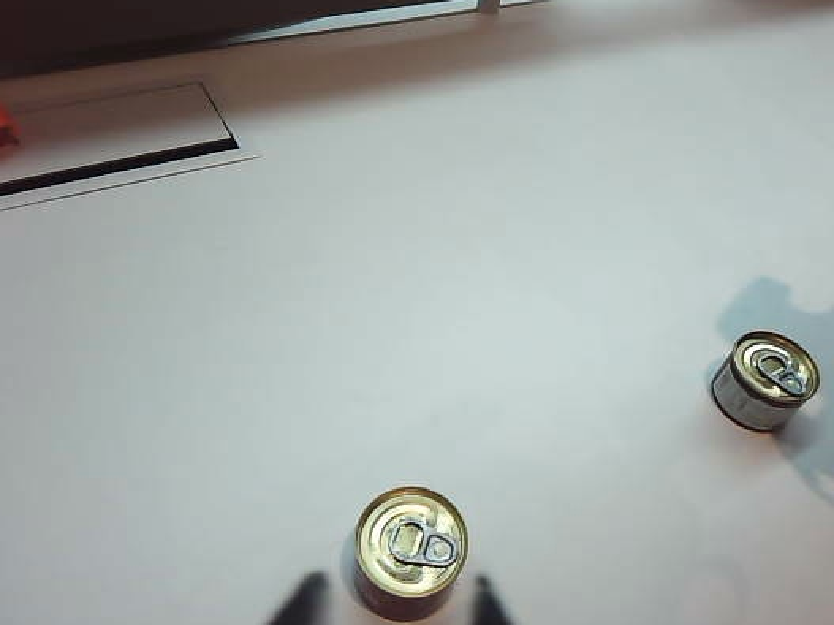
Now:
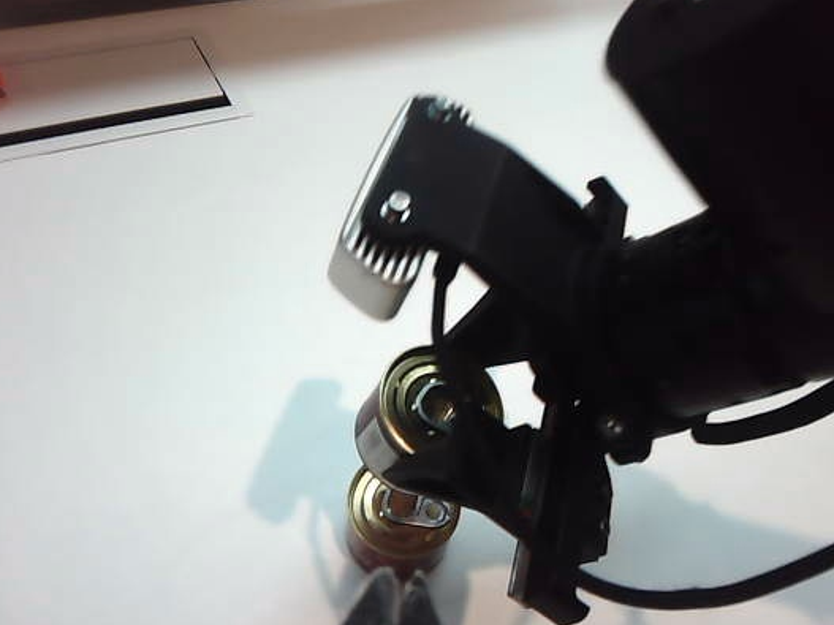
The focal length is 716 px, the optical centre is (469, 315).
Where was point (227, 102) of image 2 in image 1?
[235, 145]
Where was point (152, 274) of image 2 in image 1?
[160, 315]
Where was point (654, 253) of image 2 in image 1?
moved
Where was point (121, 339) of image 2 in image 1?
[129, 380]
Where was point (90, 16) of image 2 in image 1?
[100, 64]
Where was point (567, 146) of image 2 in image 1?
[568, 179]
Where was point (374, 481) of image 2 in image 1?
[380, 520]
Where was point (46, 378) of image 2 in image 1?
[55, 421]
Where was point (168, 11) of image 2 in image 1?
[176, 58]
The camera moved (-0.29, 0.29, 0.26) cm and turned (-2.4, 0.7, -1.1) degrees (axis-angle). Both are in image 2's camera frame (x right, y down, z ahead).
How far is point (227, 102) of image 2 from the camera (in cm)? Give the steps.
Match in image 1: (235, 145)
Lens distortion: small
Without the rotation = (235, 145) rotated by (2.4, -0.7, 1.1) degrees = (226, 108)
Parallax in y = 108 − 102 = 6 px, too small to triangulate
Depth ≈ 55.0 cm
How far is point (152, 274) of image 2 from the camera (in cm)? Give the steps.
Match in image 1: (160, 315)
Lens distortion: small
Without the rotation = (160, 315) rotated by (2.4, -0.7, 1.1) degrees = (150, 279)
Parallax in y = 279 − 274 = 5 px, too small to triangulate
Depth ≈ 44.0 cm
